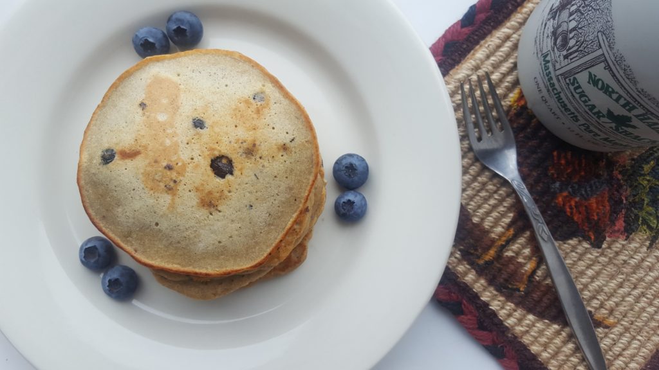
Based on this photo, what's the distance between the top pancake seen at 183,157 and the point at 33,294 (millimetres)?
116 mm
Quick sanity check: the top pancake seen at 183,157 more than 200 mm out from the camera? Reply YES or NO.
YES
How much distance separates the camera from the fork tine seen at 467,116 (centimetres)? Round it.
34 cm
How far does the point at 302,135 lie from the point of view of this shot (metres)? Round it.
0.31 m
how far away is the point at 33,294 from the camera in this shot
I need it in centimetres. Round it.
32 cm
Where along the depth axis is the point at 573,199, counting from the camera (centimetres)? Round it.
35 cm
